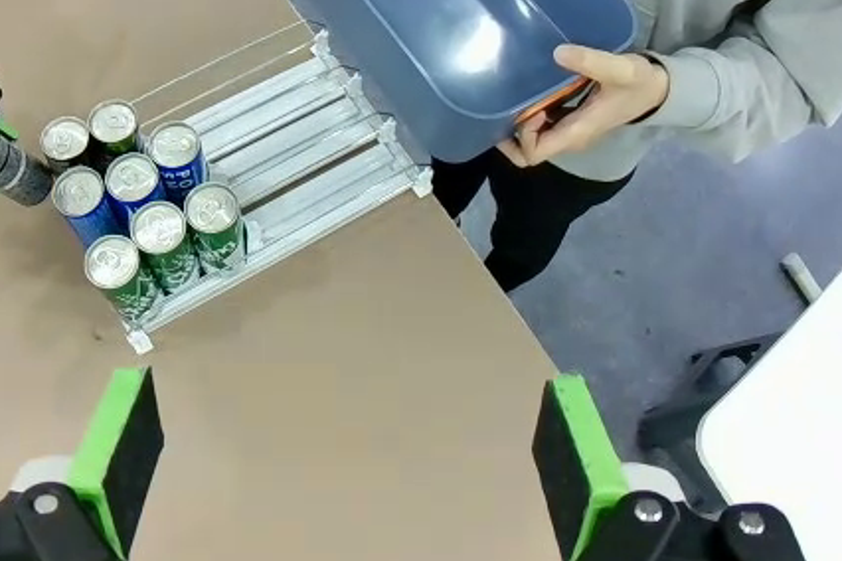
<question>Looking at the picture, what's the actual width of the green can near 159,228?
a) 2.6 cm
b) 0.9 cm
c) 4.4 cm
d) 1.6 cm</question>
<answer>c)</answer>
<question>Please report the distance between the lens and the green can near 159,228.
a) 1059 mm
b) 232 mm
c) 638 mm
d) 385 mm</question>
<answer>c)</answer>
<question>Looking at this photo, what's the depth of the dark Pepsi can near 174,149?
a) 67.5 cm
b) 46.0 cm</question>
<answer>a)</answer>
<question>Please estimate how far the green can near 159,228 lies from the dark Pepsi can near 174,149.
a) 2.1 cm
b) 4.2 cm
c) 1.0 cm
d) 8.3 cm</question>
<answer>d)</answer>
